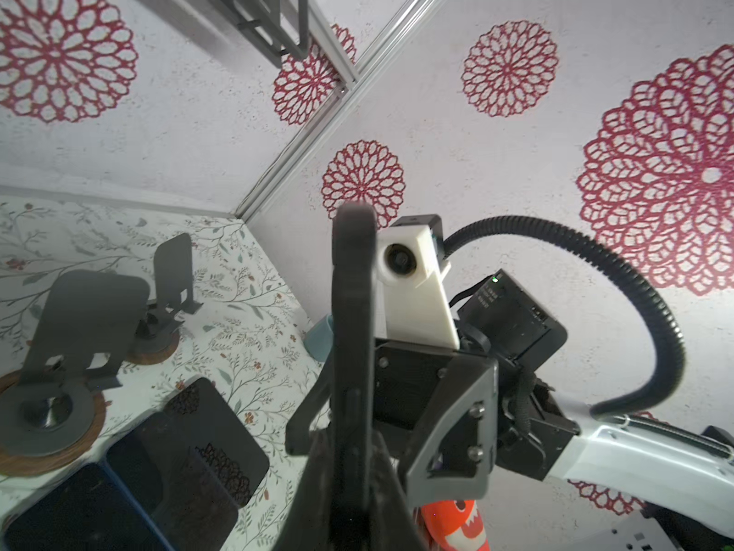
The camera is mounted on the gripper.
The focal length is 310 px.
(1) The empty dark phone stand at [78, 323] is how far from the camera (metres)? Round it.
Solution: approx. 0.23 metres
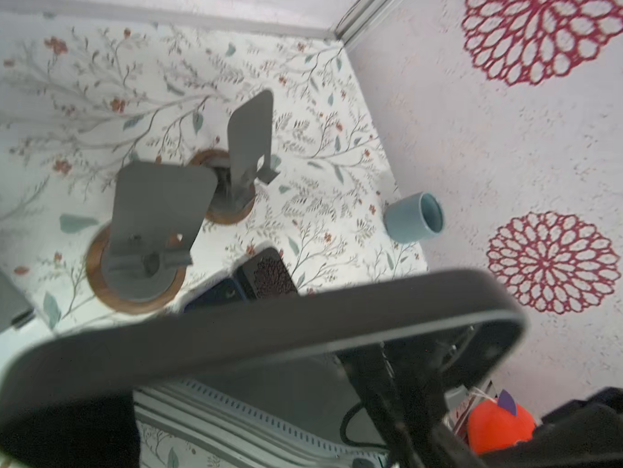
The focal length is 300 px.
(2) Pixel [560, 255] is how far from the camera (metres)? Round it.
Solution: approx. 0.55 metres
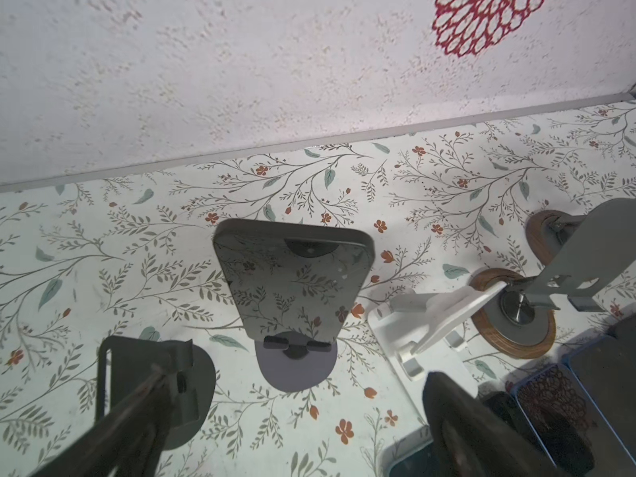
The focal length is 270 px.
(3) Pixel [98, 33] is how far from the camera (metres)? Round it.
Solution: approx. 0.24 metres
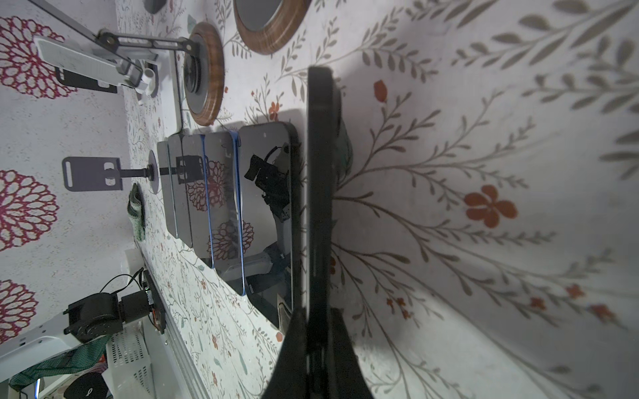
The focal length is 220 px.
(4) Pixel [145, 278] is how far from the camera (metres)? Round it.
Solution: approx. 0.62 metres
